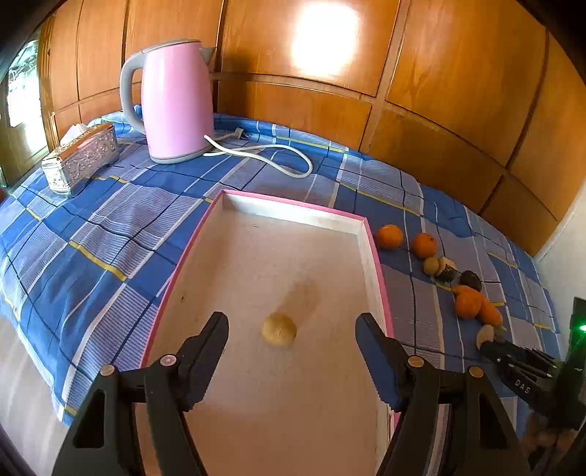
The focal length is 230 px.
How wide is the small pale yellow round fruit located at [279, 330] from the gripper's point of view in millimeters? 29 millimeters.
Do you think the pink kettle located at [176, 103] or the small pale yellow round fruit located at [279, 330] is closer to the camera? The small pale yellow round fruit.
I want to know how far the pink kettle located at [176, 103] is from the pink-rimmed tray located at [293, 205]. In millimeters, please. 286 millimeters.
